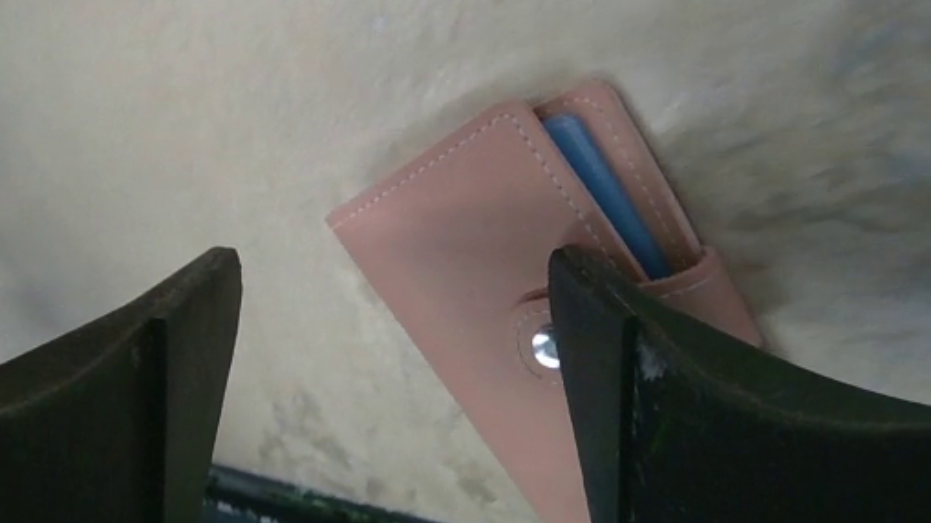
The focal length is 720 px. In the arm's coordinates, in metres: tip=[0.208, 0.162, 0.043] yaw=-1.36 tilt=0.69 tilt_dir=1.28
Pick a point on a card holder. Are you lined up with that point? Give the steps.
Card holder: at (454, 238)
Going straight down, the gripper lands at: (443, 218)
Offset right in the picture ~ 0.003 m
Offset up in the picture ~ -0.004 m
Picture right, in the arm's axes = (cos(yaw), sin(yaw)) = (cos(-1.36), sin(-1.36)) = (0.209, -0.978)
Picture up, in the arm's axes = (-sin(yaw), cos(yaw)) = (0.978, 0.209)
Move = offset right * picture right + offset up * picture up = 0.003 * (0.209, -0.978) + (-0.004) * (0.978, 0.209) = (-0.003, -0.004) m
New position = tip + move = (0.208, 0.162) + (-0.003, -0.004) = (0.205, 0.158) m
Distance to move = sqrt((-0.003)**2 + (-0.004)**2) = 0.005 m
Lined up (within 0.02 m)? 0.005 < 0.02, so yes
